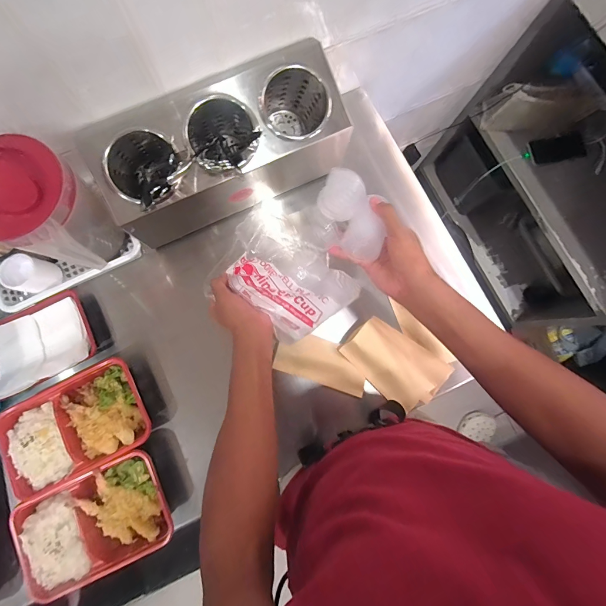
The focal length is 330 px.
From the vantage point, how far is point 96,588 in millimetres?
1270

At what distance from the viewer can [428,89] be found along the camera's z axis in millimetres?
761

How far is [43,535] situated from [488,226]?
4.884 feet

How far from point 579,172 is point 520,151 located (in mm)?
199

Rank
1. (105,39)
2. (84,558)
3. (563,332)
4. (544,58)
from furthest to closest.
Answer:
(563,332)
(544,58)
(84,558)
(105,39)

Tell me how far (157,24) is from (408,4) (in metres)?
0.445

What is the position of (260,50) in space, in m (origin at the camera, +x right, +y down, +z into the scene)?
(-0.067, -0.391, 0.472)

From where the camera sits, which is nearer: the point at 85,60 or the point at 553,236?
the point at 85,60

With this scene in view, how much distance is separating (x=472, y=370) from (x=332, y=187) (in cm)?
26.8

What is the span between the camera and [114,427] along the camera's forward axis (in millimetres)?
515

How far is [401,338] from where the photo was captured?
22.83 inches

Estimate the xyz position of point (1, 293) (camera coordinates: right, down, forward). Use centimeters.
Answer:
(-49.5, -1.8, 50.7)

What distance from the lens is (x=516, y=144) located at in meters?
0.965

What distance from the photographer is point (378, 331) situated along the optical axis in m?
0.567

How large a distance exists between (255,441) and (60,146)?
1.560 feet

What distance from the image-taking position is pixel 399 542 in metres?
0.235

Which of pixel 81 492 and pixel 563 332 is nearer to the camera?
pixel 81 492

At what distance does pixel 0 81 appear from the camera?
1.078ft

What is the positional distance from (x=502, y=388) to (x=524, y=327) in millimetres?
1055

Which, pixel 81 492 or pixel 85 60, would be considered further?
pixel 81 492

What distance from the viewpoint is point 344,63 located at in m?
0.583

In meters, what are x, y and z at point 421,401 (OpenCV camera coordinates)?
(0.202, 0.164, 0.601)

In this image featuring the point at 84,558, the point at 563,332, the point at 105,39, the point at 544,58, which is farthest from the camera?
the point at 563,332
